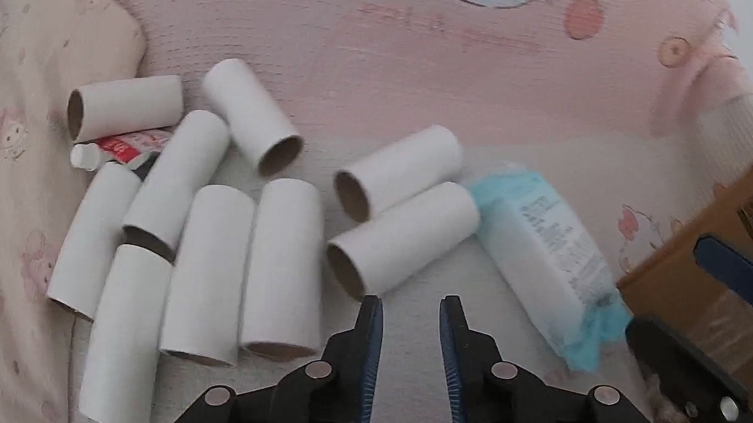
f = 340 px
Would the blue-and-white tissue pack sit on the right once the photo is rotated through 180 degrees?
No
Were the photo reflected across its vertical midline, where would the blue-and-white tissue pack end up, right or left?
Left
